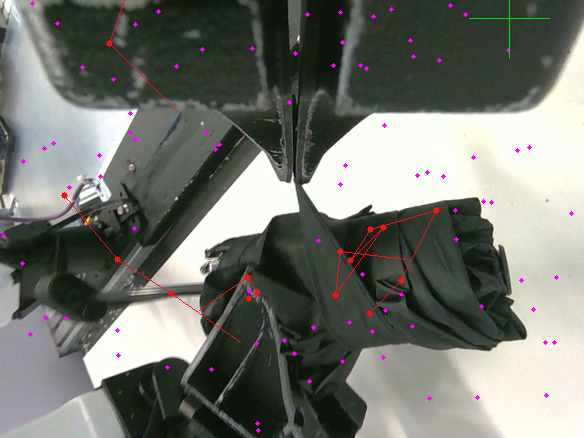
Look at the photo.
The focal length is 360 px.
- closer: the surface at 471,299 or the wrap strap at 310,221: the surface at 471,299
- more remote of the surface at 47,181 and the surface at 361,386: the surface at 47,181
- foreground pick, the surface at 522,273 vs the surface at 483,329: the surface at 483,329
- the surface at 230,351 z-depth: 18 centimetres
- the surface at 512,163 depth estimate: 21 centimetres
